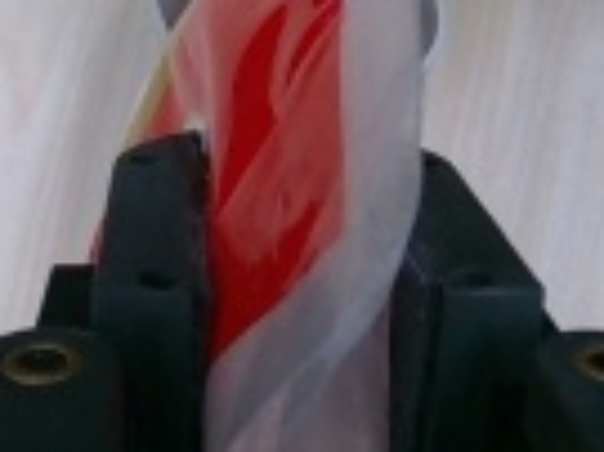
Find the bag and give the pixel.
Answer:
(297, 132)

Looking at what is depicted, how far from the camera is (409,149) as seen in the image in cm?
9.1

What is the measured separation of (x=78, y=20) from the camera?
37.2 cm

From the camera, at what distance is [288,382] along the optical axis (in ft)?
0.299

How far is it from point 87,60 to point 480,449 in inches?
12.17

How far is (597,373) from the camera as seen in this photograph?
8.0cm

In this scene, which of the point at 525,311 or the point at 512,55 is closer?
the point at 525,311

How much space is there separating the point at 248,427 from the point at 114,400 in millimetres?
22

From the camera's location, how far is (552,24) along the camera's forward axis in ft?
1.238

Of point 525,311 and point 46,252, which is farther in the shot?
point 46,252

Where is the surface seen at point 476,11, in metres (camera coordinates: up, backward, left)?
(0.082, -0.377, -0.065)

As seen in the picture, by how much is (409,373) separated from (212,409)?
0.74 inches

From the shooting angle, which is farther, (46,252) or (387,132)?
(46,252)

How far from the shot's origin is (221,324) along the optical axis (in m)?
0.094

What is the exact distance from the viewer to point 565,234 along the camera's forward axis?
364 mm

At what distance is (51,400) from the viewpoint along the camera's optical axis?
0.236 feet

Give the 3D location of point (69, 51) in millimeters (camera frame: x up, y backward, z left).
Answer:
(68, -370, 91)
